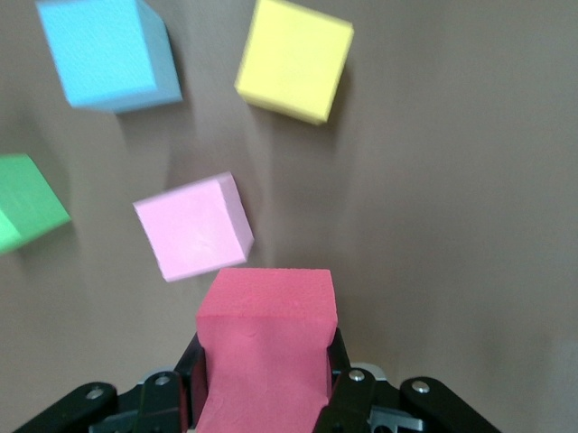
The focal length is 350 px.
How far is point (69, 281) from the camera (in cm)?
31.7
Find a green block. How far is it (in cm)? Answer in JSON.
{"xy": [31, 209], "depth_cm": 26.9}
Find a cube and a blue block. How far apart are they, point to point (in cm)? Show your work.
Cube: at (298, 45), depth ≈ 21.9 cm
Blue block: at (109, 45), depth ≈ 22.4 cm
Offset across the image ≈ 12.2 cm
Depth offset = 22.4 - 21.9 = 0.5 cm
Distance = sqrt(offset across the image^2 + depth offset^2) = sqrt(12.2^2 + 0.5^2) = 12.2 cm
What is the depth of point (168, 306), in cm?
32.3
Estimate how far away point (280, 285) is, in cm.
16.6
